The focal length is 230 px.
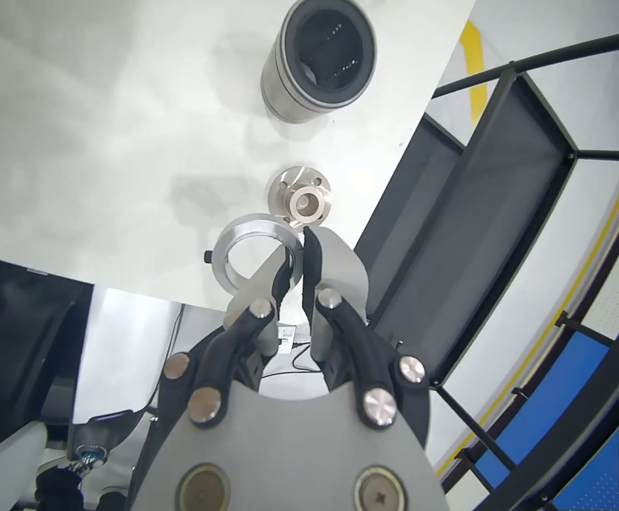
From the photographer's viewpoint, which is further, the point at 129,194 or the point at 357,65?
the point at 129,194

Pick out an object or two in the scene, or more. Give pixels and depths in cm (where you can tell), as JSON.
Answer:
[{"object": "metal ring", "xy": [222, 252]}, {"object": "table", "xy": [120, 145], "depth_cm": 15.6}, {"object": "flanged hub", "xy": [301, 199], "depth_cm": 18.8}, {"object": "cylindrical bearing", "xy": [317, 62], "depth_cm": 14.9}]

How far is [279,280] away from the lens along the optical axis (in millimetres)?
105

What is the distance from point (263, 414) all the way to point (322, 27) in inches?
6.65

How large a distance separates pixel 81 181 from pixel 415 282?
0.61m

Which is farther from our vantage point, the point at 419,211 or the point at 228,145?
the point at 419,211

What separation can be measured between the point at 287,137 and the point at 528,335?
2501 mm

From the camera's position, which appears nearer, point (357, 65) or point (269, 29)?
point (357, 65)

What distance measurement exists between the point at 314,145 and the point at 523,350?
2.55 metres

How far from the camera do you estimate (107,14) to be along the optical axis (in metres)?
0.13

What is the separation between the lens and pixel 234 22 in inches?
5.80

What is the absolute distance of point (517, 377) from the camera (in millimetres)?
1818

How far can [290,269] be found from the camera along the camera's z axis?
12.0cm

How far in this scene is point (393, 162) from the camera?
8.53 inches

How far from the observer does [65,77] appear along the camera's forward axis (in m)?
0.13

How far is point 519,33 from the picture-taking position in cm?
86.5

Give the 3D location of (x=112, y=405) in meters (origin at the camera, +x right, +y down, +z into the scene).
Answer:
(-0.420, 0.353, 0.480)

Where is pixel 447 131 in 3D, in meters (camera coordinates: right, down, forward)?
(0.564, -0.444, 0.847)
